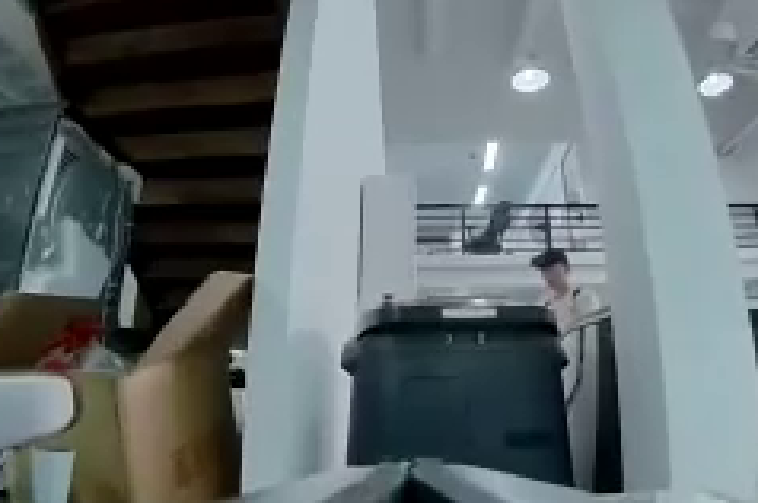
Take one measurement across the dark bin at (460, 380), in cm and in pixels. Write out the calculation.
True size ≈ 52.1 cm
Edge pixels: (355, 393), (562, 393)
Size in the image = 562 - 355 = 207 px
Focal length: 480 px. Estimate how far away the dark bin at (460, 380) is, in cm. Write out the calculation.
Depth = focal length × true size / size in the image = 480 × 52.1 / 207 = 120.8 cm
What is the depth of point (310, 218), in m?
1.340
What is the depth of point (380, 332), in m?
1.187
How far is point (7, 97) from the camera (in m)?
2.416
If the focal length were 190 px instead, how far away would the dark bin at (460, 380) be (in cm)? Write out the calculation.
Depth = focal length × true size / size in the image = 190 × 52.1 / 207 = 47.8 cm
